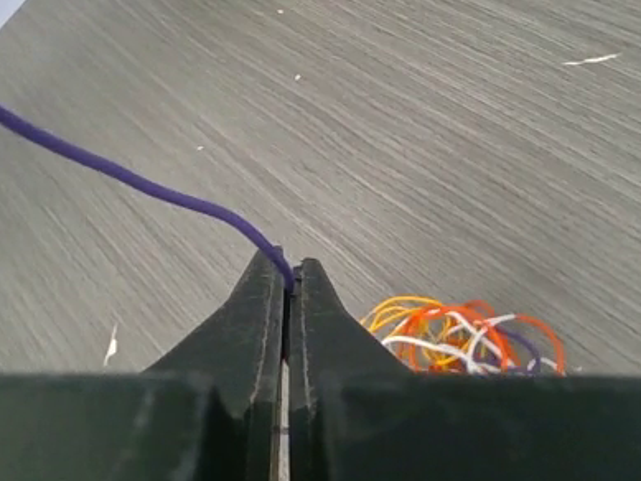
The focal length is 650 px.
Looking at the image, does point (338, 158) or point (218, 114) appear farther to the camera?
point (218, 114)

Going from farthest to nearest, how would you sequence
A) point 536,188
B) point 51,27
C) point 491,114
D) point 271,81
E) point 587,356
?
point 51,27, point 271,81, point 491,114, point 536,188, point 587,356

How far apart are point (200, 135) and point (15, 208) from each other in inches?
5.92

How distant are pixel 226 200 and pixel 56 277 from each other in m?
0.124

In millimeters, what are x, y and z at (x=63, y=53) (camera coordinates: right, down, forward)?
(-196, -143, 476)

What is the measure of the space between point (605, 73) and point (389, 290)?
0.144 m

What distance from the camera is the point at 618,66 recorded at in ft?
0.984

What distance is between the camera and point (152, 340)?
1.159 feet

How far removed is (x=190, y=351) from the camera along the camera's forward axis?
0.296ft

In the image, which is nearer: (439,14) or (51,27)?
(439,14)

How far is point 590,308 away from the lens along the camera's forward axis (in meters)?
0.271

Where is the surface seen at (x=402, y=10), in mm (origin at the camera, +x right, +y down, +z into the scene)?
(47, -131, 361)

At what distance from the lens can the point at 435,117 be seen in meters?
0.330

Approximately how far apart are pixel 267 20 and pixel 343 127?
104 millimetres

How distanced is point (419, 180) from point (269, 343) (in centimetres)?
23.8

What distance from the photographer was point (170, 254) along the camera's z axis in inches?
14.52

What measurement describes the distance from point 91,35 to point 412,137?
280 millimetres

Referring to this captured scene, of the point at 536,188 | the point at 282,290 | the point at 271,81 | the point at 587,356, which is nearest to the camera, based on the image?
the point at 282,290

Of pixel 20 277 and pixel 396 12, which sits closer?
pixel 396 12

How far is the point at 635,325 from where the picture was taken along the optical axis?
10.35 inches

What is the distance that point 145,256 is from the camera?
37.6 cm

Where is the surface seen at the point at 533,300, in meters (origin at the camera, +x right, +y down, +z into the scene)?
(0.091, 0.025, 0.282)

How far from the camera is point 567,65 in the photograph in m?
0.310
